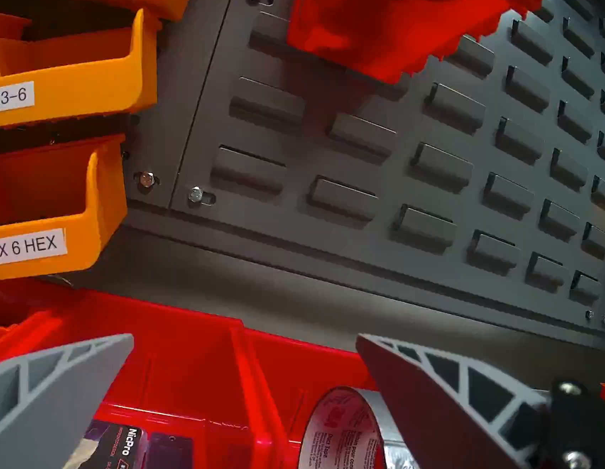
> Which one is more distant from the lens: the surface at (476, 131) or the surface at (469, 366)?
the surface at (476, 131)
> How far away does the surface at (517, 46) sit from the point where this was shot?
approx. 30.2 centimeters
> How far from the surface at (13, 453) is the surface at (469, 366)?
approx. 9.9 centimeters
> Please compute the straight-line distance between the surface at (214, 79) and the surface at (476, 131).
approx. 21.3 centimeters
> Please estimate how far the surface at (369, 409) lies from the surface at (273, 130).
approx. 18.5 centimeters
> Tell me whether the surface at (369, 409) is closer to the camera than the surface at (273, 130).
yes
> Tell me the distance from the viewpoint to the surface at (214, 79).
approx. 23.1 centimeters
